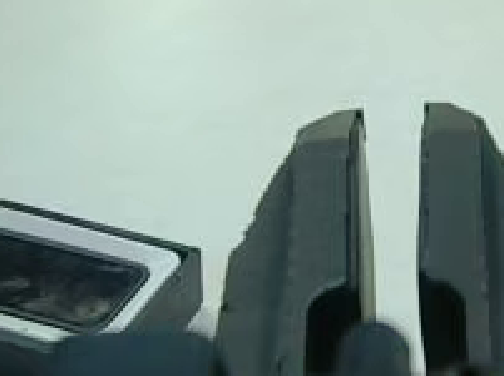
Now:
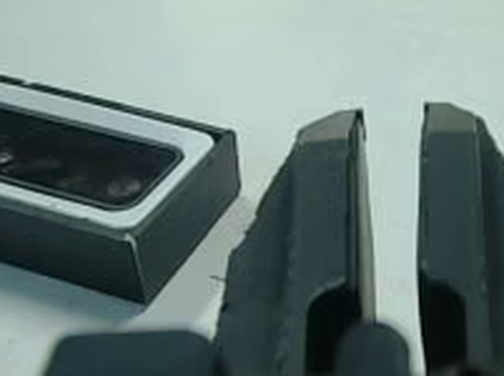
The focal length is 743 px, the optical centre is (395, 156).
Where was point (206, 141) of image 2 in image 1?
[172, 259]
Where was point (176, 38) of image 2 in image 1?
[134, 143]
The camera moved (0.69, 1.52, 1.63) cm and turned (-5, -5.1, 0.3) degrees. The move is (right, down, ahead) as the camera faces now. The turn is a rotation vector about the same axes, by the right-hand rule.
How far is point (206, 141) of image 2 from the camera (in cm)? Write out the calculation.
Same point in image 1: (172, 259)
Lens distortion: small
With the camera's turn undone = (172, 259) rotated by (5, 5.1, -0.3) degrees = (244, 193)
Parallax in y = 193 - 141 = 52 px
Pixels from centre = 193 - 156 = 37 px
Depth = (focal length * move down - pixels from centre * move ahead) / parallax = (743 * 1.52 - 37 * 1.63) / 52 = (1129.36 - 60.31) / 52 = 1069.05 / 52 = 20.6 cm
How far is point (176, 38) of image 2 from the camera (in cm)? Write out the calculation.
Same point in image 1: (134, 143)
Lens distortion: small
With the camera's turn undone = (134, 143) rotated by (5, 5.1, -0.3) degrees = (205, 80)
Parallax in y = 80 - 38 = 42 px
Pixels from centre = 80 - 156 = -76 px
Depth = (focal length * move down - pixels from centre * move ahead) / parallax = (743 * 1.52 - (-76) * 1.63) / 42 = (1129.36 - (-123.88)) / 42 = 1253.24 / 42 = 29.8 cm
